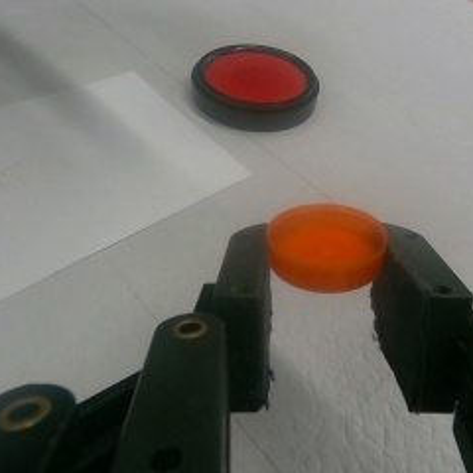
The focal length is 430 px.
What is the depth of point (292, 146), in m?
0.214
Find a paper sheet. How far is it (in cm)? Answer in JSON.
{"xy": [10, 188], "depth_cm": 17.4}
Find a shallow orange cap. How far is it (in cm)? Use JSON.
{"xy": [328, 239], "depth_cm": 8.6}
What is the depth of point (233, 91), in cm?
21.9
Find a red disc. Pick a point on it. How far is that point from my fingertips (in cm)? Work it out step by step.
Where the fingertips would meet: pixel (318, 261), depth ≈ 11.2 cm
Red disc: pixel (253, 75), depth ≈ 23.1 cm
Ahead = object depth − fingertip depth = 23.1 − 11.2 = 11.9 cm
Right of the fingertips ≈ -2.6 cm
Down from the fingertips ≈ -9.3 cm
Straight-line distance = √(ahead² + right² + down²) = √(11.9² + (-2.6)² + (-9.3)²) = 15.3 cm
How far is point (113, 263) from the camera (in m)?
0.156
